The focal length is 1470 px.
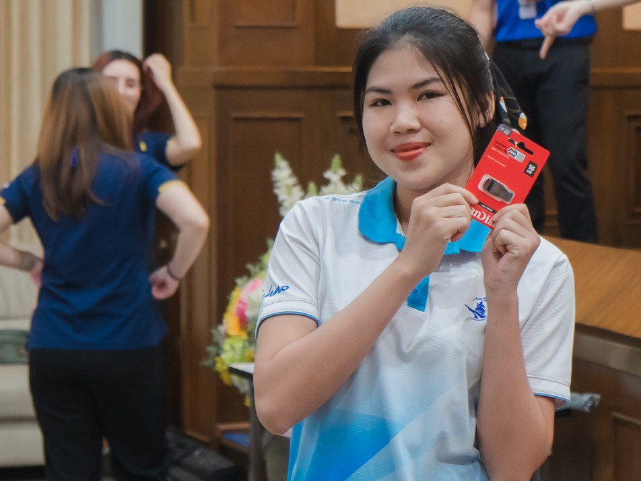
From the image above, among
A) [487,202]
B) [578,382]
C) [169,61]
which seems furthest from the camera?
[169,61]

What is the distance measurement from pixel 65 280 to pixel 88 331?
0.15 meters

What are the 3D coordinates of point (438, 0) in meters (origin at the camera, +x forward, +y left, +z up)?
(6.54, -0.53, 1.07)

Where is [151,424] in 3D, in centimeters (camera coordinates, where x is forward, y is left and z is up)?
(399, 45, -49)

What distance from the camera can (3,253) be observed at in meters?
4.17

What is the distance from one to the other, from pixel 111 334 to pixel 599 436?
128cm

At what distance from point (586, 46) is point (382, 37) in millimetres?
3559

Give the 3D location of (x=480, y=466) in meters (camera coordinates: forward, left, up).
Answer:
(1.60, -0.17, -0.25)

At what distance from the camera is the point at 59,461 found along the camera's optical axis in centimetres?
399

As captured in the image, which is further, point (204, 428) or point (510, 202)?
point (204, 428)

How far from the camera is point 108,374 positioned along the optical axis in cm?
388

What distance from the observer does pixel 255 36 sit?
6.13 m

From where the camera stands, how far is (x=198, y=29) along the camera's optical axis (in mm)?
6421

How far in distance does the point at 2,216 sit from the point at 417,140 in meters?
2.68

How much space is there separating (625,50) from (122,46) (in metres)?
3.03

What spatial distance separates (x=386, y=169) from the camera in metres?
1.59

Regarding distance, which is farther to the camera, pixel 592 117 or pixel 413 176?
pixel 592 117

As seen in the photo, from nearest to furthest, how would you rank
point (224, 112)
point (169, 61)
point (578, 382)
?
point (578, 382), point (224, 112), point (169, 61)

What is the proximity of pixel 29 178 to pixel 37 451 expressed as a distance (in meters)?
2.91

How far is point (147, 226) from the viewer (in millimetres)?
4025

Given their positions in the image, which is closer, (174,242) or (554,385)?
(554,385)

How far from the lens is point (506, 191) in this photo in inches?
60.4

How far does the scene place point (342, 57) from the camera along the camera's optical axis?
6.31 m
